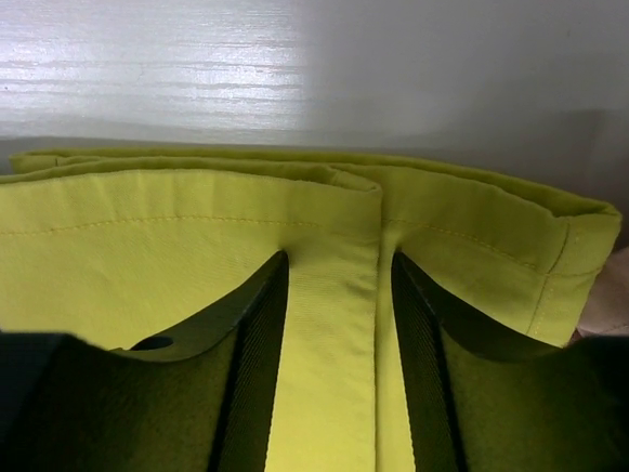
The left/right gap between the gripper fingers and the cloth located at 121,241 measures 8 centimetres left.
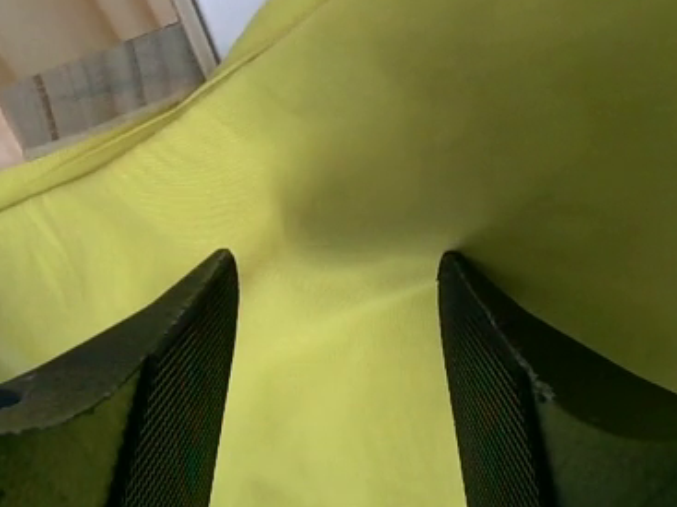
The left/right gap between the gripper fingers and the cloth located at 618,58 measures 4 centimetres right.
